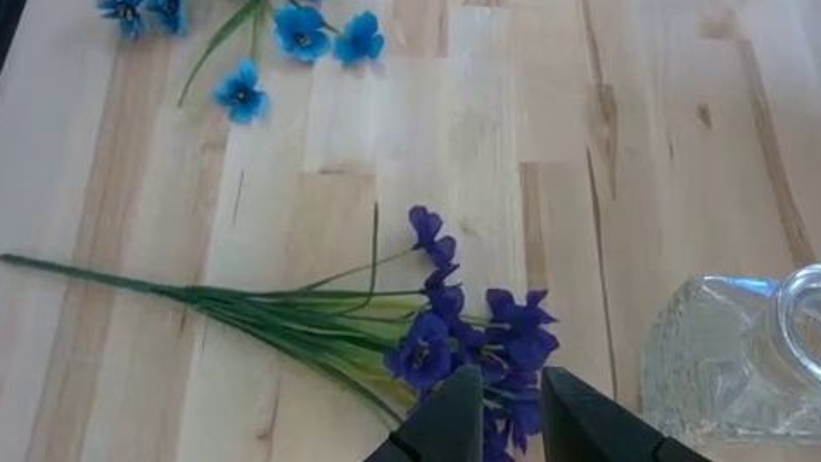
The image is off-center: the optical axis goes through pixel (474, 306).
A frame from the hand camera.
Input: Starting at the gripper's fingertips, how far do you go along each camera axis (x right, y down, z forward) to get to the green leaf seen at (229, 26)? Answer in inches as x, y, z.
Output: (-6.5, -7.7, 9.7)
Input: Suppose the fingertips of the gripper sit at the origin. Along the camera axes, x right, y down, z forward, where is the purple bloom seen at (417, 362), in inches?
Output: (-1.3, 0.3, 5.3)
